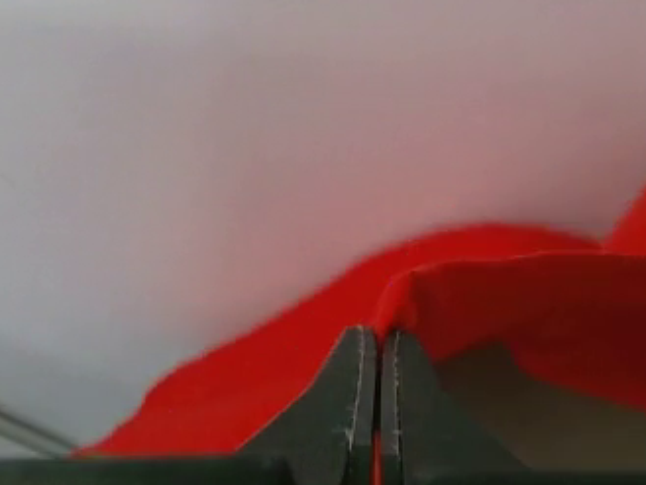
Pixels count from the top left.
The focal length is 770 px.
point x=124, y=252 observed depth	26.9 inches
point x=485, y=110 depth	19.9 inches
viewer distance to point x=432, y=183	22.1 inches
more distant of point x=444, y=187 / point x=309, y=287	Point x=309, y=287
farthest of point x=448, y=411 and point x=52, y=69	Point x=52, y=69
